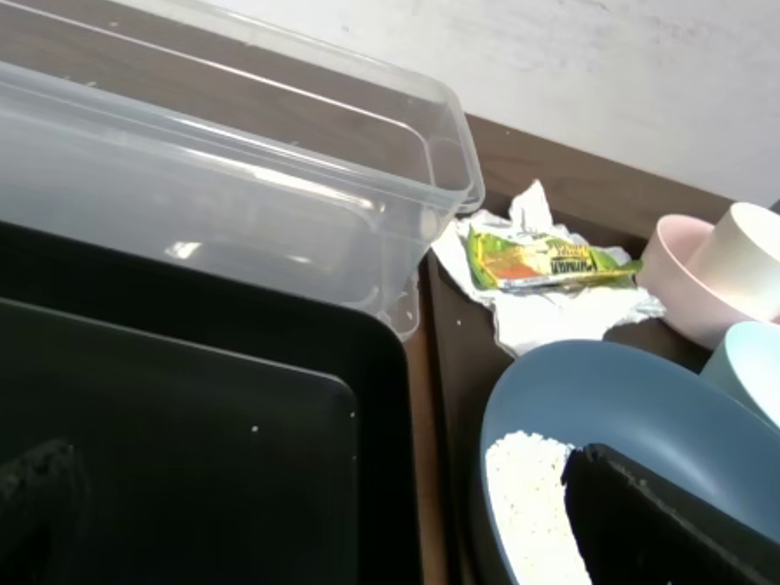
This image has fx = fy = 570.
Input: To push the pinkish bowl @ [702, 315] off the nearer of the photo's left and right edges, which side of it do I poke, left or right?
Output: left
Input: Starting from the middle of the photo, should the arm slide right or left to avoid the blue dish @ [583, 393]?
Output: left
